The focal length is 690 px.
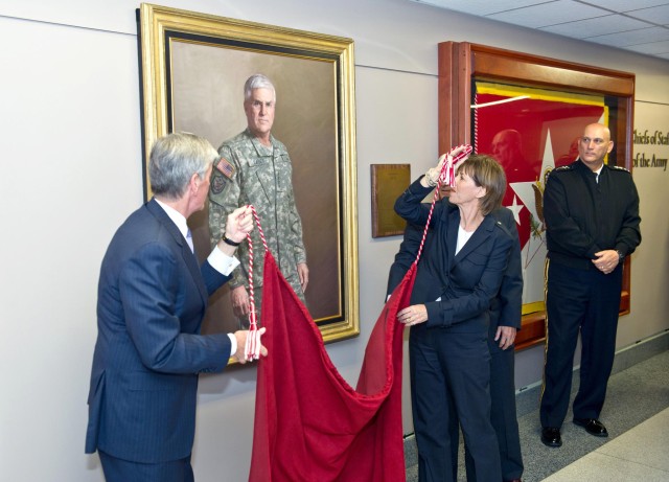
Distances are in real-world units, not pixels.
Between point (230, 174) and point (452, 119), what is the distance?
1.52 m

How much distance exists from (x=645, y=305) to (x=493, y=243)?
351 cm

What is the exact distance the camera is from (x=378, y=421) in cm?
262

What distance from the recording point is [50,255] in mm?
2354

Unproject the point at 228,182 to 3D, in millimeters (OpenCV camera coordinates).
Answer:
(-439, -242, 2838)

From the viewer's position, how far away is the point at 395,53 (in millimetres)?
3529

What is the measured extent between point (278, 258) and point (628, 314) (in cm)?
370

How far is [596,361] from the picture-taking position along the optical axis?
4.19m

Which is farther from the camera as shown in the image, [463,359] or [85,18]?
[463,359]

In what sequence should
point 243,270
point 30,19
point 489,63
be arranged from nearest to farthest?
point 30,19, point 243,270, point 489,63

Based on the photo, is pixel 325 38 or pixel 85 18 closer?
pixel 85 18

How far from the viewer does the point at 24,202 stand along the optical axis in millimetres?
2275

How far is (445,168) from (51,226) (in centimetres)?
152

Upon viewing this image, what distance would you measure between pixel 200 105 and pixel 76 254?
74cm

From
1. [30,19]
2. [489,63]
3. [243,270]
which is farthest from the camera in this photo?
[489,63]

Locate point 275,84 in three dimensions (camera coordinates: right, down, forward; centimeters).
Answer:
(-25, -67, 294)

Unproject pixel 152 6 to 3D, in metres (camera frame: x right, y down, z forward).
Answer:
(-0.66, -0.84, 2.47)

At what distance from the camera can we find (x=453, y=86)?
149 inches

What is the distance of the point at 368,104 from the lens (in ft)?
11.2

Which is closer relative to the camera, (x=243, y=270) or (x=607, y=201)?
(x=243, y=270)

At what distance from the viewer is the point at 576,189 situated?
13.3 ft

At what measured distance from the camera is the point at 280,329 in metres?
2.41

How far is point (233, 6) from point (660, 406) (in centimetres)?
385
